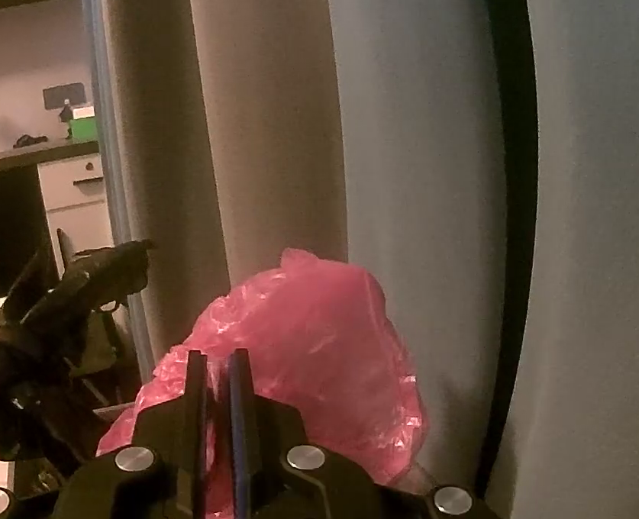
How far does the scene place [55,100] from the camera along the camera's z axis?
164.7cm

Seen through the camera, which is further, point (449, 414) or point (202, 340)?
point (449, 414)

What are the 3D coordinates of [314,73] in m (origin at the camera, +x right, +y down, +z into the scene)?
(0.001, -0.119, 0.290)

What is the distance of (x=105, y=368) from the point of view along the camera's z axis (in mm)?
1155

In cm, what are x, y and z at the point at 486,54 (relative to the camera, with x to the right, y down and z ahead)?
(7.0, -7.9, 16.9)

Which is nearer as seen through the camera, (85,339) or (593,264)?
(593,264)

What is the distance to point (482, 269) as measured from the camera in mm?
199

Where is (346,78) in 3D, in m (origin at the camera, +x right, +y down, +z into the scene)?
(0.018, -0.100, 0.251)

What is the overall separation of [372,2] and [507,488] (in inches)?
9.41

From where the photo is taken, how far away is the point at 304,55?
287mm

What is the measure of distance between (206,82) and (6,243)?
1417 mm

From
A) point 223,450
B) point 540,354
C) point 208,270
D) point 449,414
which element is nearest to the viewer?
point 223,450

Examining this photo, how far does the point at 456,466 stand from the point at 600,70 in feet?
0.666

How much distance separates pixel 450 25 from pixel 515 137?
52 mm

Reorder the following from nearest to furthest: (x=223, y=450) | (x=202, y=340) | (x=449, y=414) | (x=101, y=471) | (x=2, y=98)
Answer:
(x=101, y=471) < (x=223, y=450) < (x=202, y=340) < (x=449, y=414) < (x=2, y=98)

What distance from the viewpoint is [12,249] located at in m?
1.368

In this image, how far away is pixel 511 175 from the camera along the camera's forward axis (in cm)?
18.5

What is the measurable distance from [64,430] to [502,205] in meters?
0.204

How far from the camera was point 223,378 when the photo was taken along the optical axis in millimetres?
112

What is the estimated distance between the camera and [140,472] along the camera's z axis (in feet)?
0.226

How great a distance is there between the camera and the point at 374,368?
13.0cm

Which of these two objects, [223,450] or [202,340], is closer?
[223,450]
